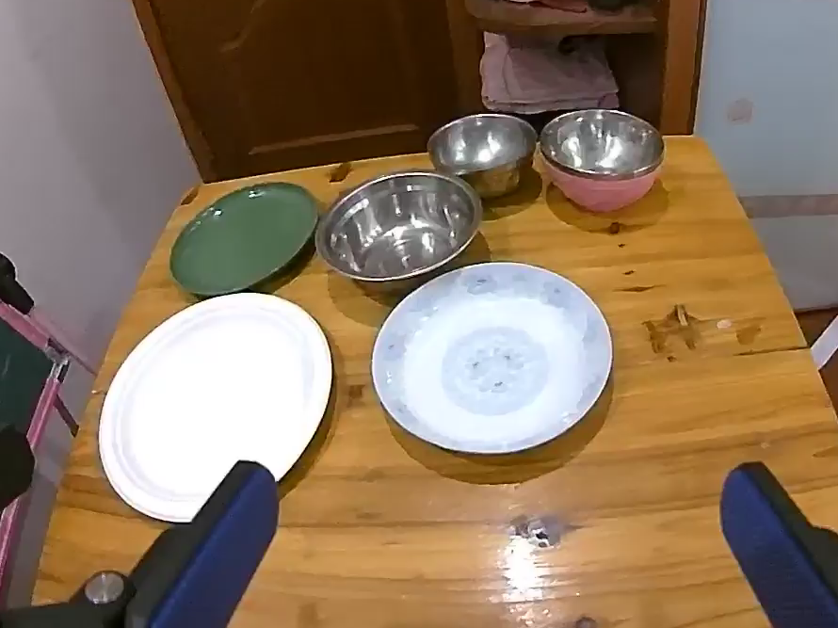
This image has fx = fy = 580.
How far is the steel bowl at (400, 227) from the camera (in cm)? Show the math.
Physical span ≈ 15.1 cm
Edge pixels: (316, 234), (479, 224)
Span in the image = √((479 - 316)² + (234 - 224)²) = 163 px
Distance from the camera = focal length · physical span / span in the image = 580 · 15.1 / 163 = 53.7 cm
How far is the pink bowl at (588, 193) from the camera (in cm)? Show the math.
Physical span ≈ 9.3 cm
Edge pixels: (551, 181), (648, 191)
Span in the image = √((648 - 551)² + (191 - 181)²) = 98 px
Distance from the camera = focal length · physical span / span in the image = 580 · 9.3 / 98 = 55.0 cm
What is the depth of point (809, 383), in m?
0.412
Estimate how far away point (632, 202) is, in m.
0.550
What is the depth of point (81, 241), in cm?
107.9
